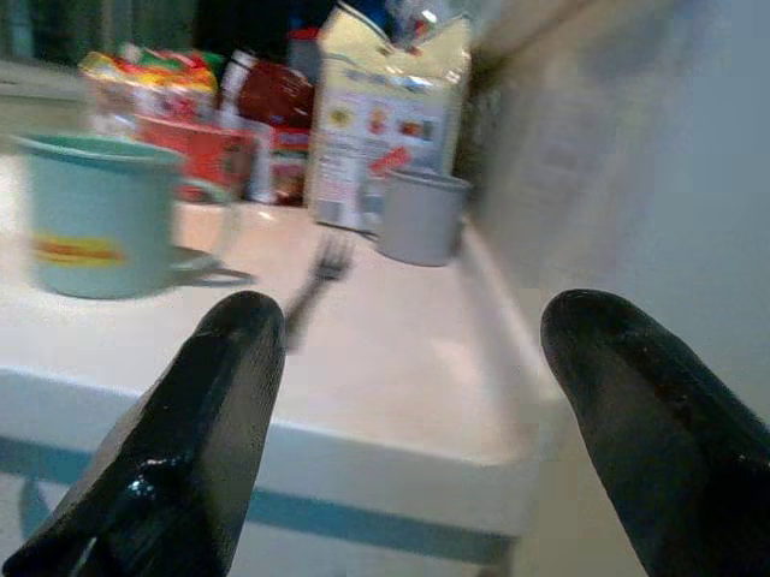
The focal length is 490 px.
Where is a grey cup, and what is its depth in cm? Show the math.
Pixel: (418, 215)
Endpoints: (383, 211), (461, 225)
Size in the image = √((461 − 383)² + (225 − 211)²) = 79 px
True size ≈ 7.9 cm
Distance = focal length × true size ÷ size in the image = 490 × 7.9 ÷ 79 = 49.0 cm
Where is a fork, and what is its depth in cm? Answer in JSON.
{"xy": [314, 274], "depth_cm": 38.2}
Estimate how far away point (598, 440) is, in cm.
8.6
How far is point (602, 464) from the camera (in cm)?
8.4
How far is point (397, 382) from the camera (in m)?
0.249
